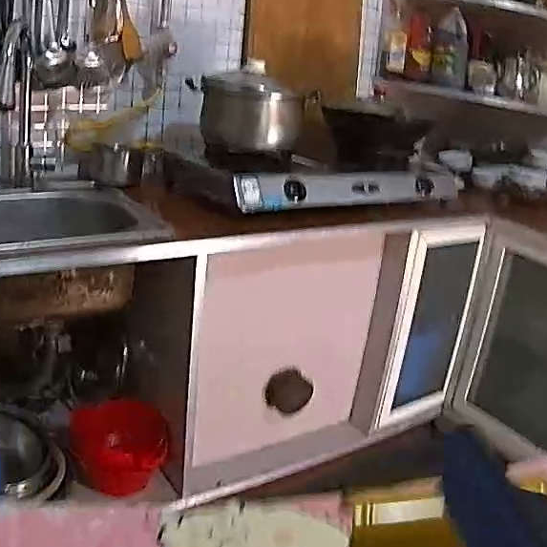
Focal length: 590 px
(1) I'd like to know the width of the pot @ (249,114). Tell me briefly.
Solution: Something like 0.24 m.
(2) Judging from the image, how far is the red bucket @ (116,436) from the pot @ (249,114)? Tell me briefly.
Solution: About 0.78 m, straight-line.
